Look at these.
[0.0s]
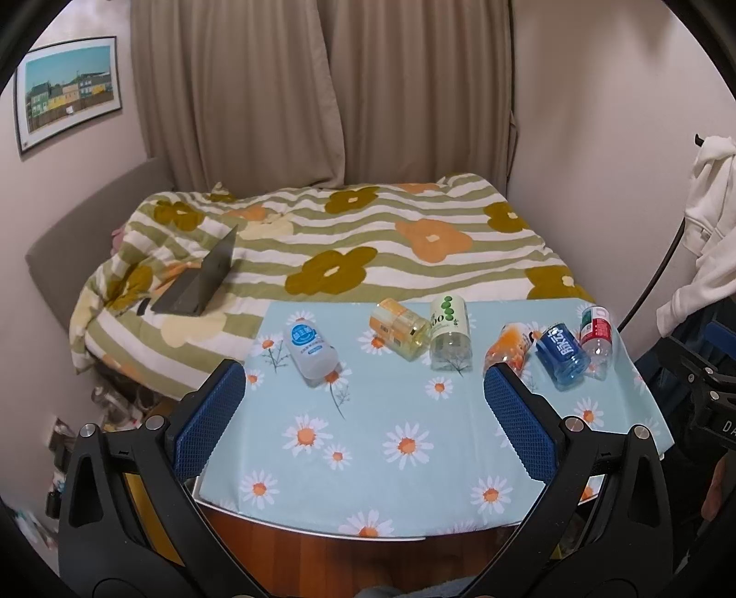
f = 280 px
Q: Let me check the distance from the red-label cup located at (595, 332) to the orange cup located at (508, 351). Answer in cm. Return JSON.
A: {"result_cm": 19.0}
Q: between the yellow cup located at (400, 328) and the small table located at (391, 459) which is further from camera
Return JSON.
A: {"result": "yellow cup"}
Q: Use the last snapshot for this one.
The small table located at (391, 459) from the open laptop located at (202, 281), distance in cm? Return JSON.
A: {"result_cm": 70.9}
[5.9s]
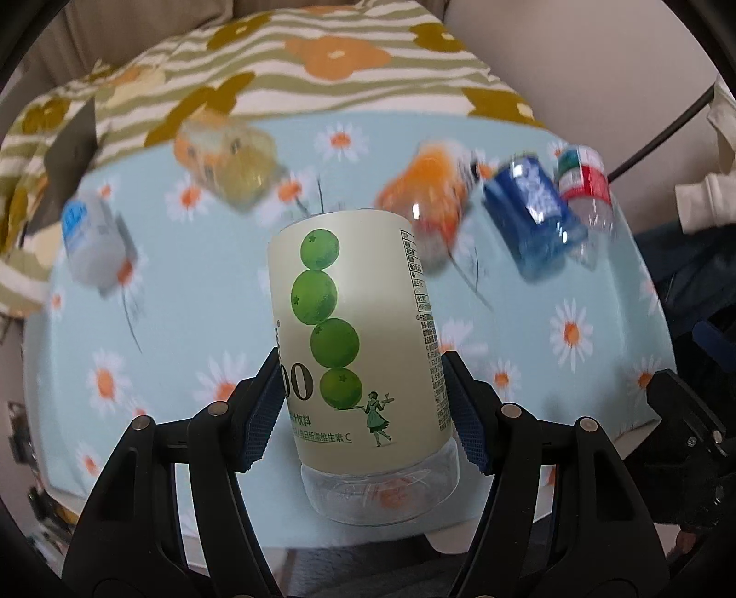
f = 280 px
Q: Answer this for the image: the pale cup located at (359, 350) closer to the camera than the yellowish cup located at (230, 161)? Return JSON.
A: {"result": true}
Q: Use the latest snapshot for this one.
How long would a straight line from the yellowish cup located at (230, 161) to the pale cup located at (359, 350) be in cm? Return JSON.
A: {"result_cm": 17.1}
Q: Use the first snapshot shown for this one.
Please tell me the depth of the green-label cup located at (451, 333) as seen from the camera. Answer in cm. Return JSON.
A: {"result_cm": 38.9}
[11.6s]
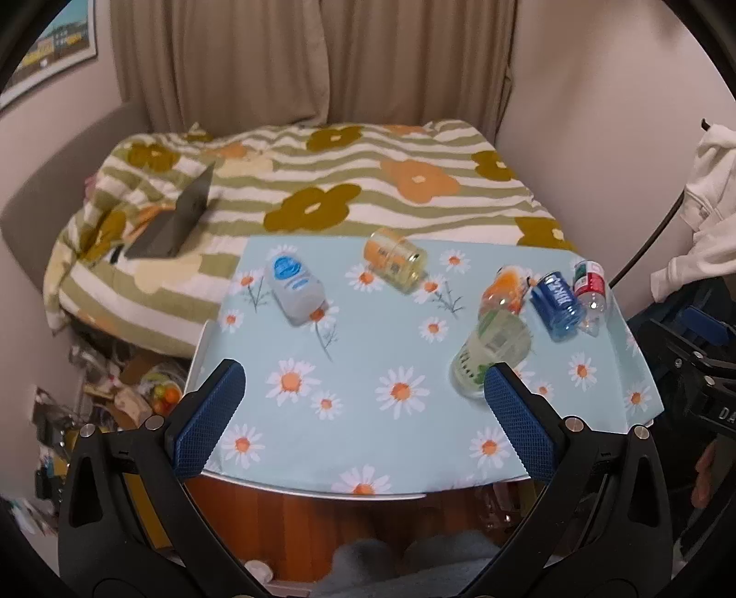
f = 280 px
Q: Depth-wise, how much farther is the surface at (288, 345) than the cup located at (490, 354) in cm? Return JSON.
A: {"result_cm": 11.3}
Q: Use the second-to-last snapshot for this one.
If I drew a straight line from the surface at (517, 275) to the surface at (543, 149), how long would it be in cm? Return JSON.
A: {"result_cm": 20.9}
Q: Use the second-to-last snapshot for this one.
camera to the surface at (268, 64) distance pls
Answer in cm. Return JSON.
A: {"result_cm": 51.8}
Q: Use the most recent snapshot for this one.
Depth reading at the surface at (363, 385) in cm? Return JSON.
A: {"result_cm": 32.6}
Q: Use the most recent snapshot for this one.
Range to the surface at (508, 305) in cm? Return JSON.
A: {"result_cm": 34.1}
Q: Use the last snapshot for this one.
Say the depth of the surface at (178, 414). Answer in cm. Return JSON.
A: {"result_cm": 6.6}
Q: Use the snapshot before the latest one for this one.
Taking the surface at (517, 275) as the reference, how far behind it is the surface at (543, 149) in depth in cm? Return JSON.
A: {"result_cm": 6.8}
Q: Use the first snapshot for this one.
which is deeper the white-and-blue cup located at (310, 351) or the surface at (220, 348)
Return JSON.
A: {"result": "surface at (220, 348)"}
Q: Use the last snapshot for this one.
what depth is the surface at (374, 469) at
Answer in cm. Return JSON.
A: {"result_cm": 25.7}
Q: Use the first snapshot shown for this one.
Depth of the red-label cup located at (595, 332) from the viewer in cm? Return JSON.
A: {"result_cm": 35.8}
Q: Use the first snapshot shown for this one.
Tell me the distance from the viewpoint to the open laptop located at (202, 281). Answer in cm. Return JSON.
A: {"result_cm": 73.8}
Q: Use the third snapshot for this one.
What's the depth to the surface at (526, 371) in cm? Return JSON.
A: {"result_cm": 33.4}
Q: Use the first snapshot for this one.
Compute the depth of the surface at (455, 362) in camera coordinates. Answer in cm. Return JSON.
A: {"result_cm": 41.7}
